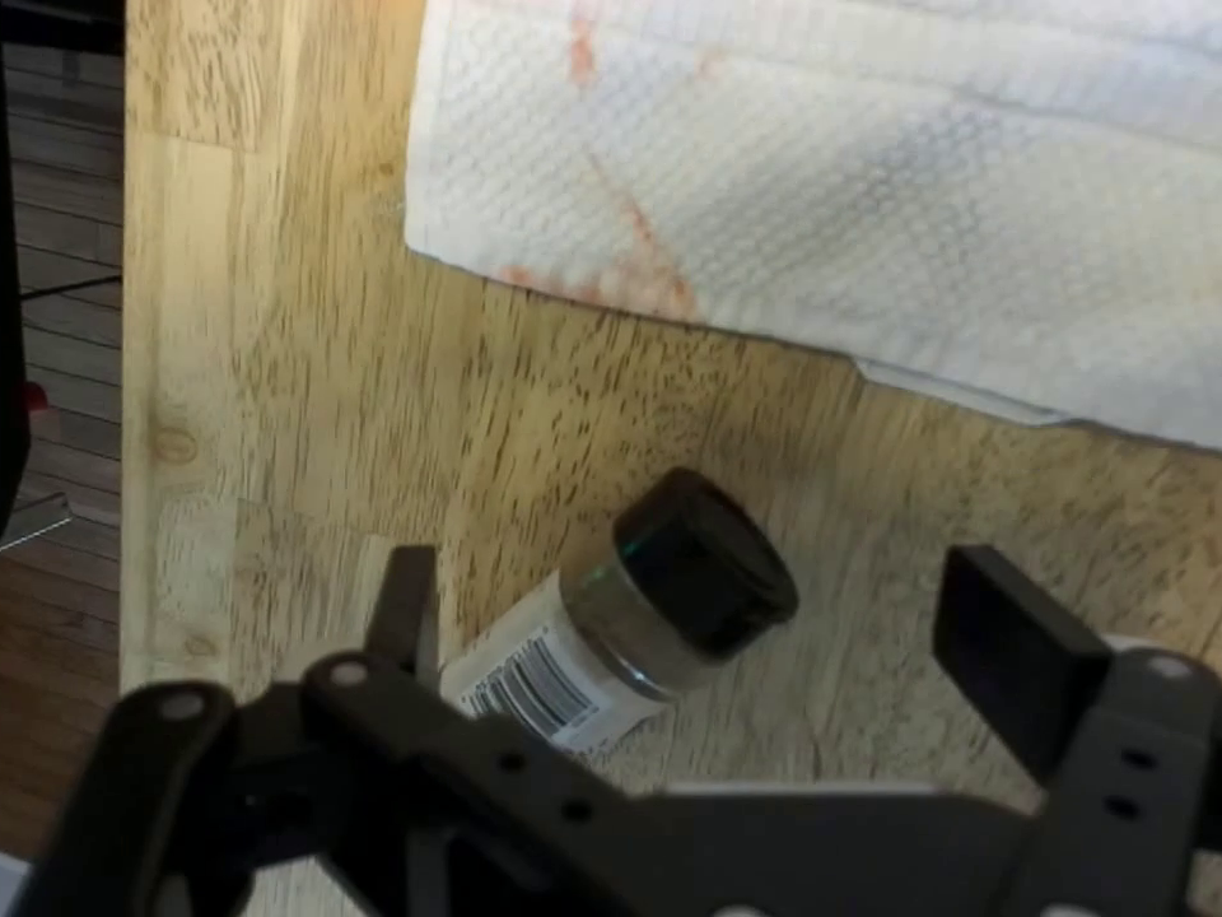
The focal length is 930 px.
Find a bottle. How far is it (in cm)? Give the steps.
Position in the image: (666, 594)
Opposite edges: (561, 562), (672, 700)
Span in the image = √((672 - 561)² + (700 - 562)²) = 177 px
True span ≈ 4.2 cm
Depth = focal length · true span / span in the image = 930 · 4.2 / 177 = 22.1 cm
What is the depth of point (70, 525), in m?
1.49
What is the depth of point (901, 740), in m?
0.26
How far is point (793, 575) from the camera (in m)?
0.25
